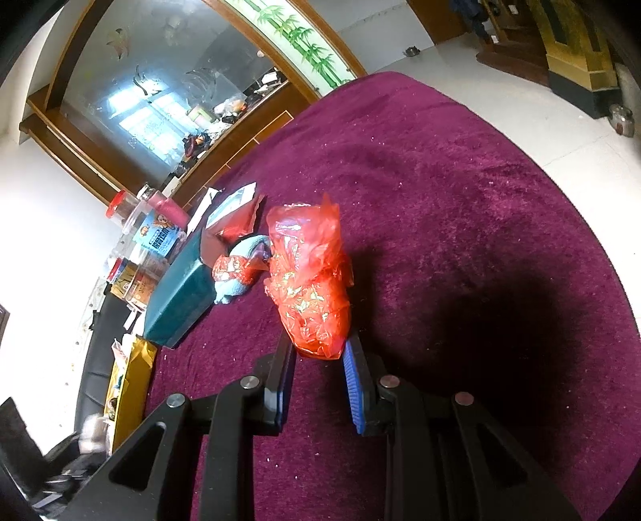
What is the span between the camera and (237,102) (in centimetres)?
93.5

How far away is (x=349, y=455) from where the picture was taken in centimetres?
9.7

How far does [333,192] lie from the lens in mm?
233

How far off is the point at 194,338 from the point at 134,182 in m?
1.61

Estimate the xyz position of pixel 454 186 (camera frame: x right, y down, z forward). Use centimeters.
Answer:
(8.9, -5.5, 13.9)

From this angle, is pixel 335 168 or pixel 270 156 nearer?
pixel 335 168

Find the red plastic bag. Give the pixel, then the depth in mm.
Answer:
[313,280], 98 mm

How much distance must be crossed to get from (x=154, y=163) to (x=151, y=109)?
40.4 centimetres

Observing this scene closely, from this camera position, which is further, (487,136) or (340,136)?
(340,136)

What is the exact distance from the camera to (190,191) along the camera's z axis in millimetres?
1200

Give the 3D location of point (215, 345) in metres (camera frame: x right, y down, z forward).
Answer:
(-0.104, 0.076, 0.223)

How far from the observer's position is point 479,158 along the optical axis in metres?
0.13

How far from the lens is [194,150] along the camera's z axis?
1081 mm

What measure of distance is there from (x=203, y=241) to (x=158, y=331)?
0.13 meters

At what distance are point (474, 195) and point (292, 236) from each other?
0.11 meters

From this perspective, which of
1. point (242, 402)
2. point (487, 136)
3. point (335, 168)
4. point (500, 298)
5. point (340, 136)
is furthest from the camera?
point (340, 136)

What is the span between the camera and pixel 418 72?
6.770 feet

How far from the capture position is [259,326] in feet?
0.64
